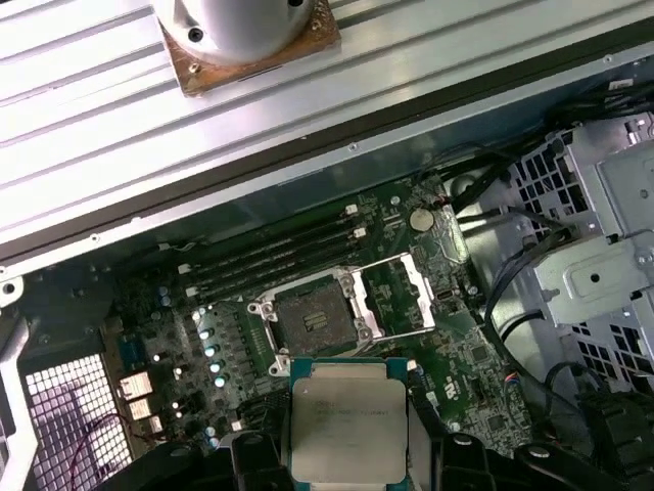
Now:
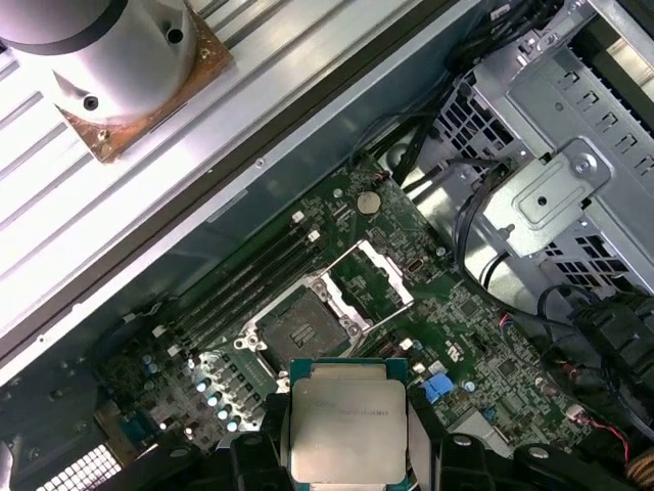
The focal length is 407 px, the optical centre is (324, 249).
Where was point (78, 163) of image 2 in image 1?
[159, 87]
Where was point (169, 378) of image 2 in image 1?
[176, 316]
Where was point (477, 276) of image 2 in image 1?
[498, 326]
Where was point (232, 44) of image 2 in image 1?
[344, 25]
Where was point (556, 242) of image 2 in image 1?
[588, 322]
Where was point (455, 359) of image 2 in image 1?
[449, 396]
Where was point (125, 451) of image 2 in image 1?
[115, 368]
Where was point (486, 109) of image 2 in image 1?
[572, 172]
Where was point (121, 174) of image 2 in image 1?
[196, 111]
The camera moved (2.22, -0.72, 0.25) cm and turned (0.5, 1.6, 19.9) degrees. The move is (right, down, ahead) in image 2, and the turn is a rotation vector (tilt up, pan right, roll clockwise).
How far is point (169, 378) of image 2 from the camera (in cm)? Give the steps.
Same point in image 1: (176, 316)
Lens distortion: small
With the camera's turn undone = (176, 316) rotated by (-0.5, -1.6, -19.9) degrees = (196, 369)
Disparity in x = 196 − 169 = 27 px
Pixels from centre = 196 − 324 = -128 px
Depth = (focal length × move right − pixels from centre × move ahead) / disparity = (407 × 2.22 − (-128) × 0.25) / 27 = (903.54 − (-32)) / 27 = 935.54 / 27 = 34.6 cm
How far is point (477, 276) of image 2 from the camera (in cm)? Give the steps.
Same point in image 1: (498, 326)
Lens distortion: small
With the camera's turn undone = (498, 326) rotated by (-0.5, -1.6, -19.9) degrees = (501, 267)
Disparity in x = 501 − 477 = 24 px
Pixels from centre = 501 − 324 = 177 px
Depth = (focal length × move right − pixels from centre × move ahead) / disparity = (407 × 2.22 − 177 × 0.25) / 24 = (903.54 − 44.25) / 24 = 859.29 / 24 = 35.8 cm
